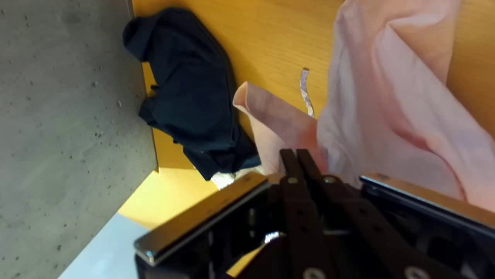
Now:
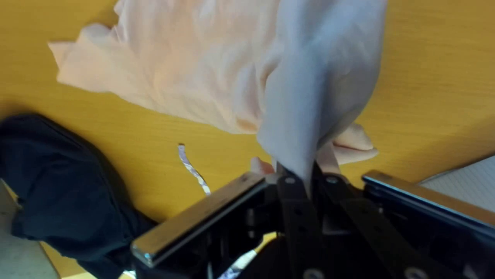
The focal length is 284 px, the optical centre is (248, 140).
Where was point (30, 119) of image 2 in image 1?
[183, 14]
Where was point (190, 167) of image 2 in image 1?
[305, 95]
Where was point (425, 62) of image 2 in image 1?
out of view
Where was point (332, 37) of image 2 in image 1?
out of view
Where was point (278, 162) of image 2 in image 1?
moved
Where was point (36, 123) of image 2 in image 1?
[187, 19]
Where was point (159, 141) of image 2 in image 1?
[286, 61]
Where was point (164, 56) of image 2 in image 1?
out of view
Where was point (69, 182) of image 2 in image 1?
[198, 80]
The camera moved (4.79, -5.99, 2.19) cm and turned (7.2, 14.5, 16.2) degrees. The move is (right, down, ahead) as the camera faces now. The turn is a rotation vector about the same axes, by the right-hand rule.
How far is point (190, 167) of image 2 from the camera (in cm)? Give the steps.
Match in image 1: (305, 95)
Lens distortion: small
With the camera's turn undone = (305, 95) rotated by (-7.2, -14.5, -16.2) degrees = (224, 127)
Shift in y = 127 − 167 = -40 px
Pixels from centre = 127 − 140 = -13 px
Depth = (focal length × move down − pixels from centre × move ahead) / shift = (284 × (-5.99) − (-13) × 2.19) / (-40) = (-1701.16 − (-28.47)) / (-40) = -1672.69 / (-40) = 41.8 cm
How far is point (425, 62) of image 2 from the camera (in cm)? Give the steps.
Match in image 1: out of view, so can't triangulate
Estimated depth ≈ 30.7 cm
